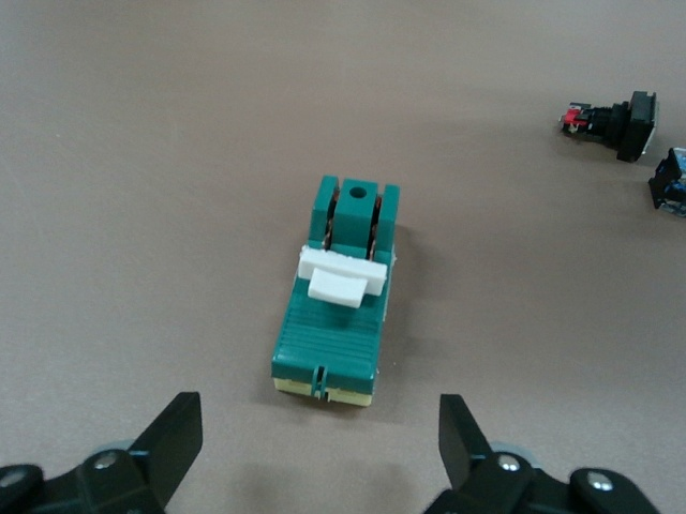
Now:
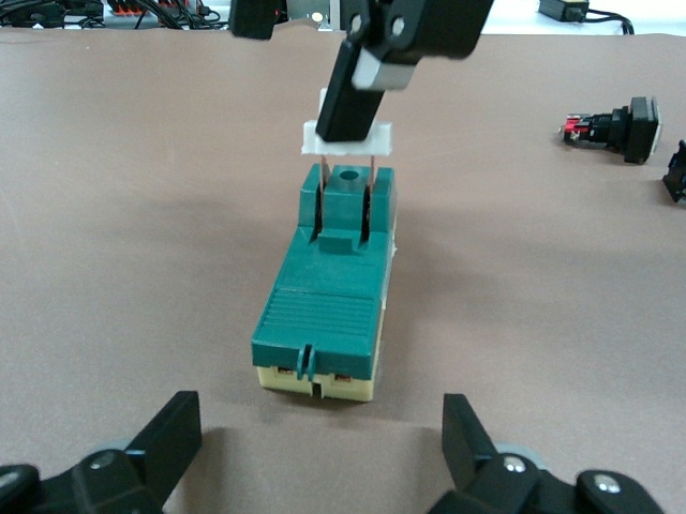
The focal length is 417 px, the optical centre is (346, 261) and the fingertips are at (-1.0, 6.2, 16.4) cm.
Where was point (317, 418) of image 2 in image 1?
[324, 418]
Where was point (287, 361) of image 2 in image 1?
[303, 378]
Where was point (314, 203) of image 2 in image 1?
[325, 220]
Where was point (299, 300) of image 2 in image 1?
[312, 321]
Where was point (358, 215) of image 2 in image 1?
[365, 234]
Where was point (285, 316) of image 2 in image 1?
[300, 336]
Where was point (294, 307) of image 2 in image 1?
[307, 328]
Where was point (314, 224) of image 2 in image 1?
[324, 238]
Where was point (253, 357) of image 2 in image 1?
[272, 371]
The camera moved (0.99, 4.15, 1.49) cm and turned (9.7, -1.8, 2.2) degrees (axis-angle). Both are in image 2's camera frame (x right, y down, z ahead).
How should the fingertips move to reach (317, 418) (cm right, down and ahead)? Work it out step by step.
Match in image 1: (324, 418)
Lens distortion: small
With the camera's turn undone = (324, 418) rotated by (-9.7, 1.8, -2.2) degrees = (344, 505)
Disparity in y = 505 - 418 = 87 px
Pixels from centre = 505 - 261 = 244 px
Depth = (focal length × move down - pixels from centre × move ahead) / disparity = (417 × 4.15 - 244 × 1.49) / 87 = (1730.55 - 363.56) / 87 = 1366.99 / 87 = 15.7 cm
Right of the camera = (x - centre x) × depth / focal length = (317 - 346) × 15.7 / 417 = -1.1 cm
Down from the camera = (y - centre y) × depth / focal length = (418 - 261) × 15.7 / 417 = 5.9 cm
Offset = (right, down, depth) - fingertips = (-1.1, 5.9, 15.7) - (-1.0, 6.2, 16.4) = (-0.1, -0.3, -0.7) cm
Between the fingers? yes
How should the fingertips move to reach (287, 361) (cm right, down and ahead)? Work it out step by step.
Match in image 1: (303, 378)
Lens distortion: small
With the camera's turn undone = (303, 378) rotated by (-9.7, 1.8, -2.2) degrees = (320, 460)
Disparity in y = 460 - 361 = 99 px
Pixels from centre = 460 - 261 = 199 px
Depth = (focal length × move down - pixels from centre × move ahead) / disparity = (417 × 4.15 - 199 × 1.49) / 99 = (1730.55 - 296.51) / 99 = 1434.04 / 99 = 14.5 cm
Right of the camera = (x - centre x) × depth / focal length = (287 - 346) × 14.5 / 417 = -2.1 cm
Down from the camera = (y - centre y) × depth / focal length = (361 - 261) × 14.5 / 417 = 3.5 cm
Offset = (right, down, depth) - fingertips = (-2.1, 3.5, 14.5) - (-1.0, 6.2, 16.4) = (-1.1, -2.7, -1.9) cm
Between the fingers? no
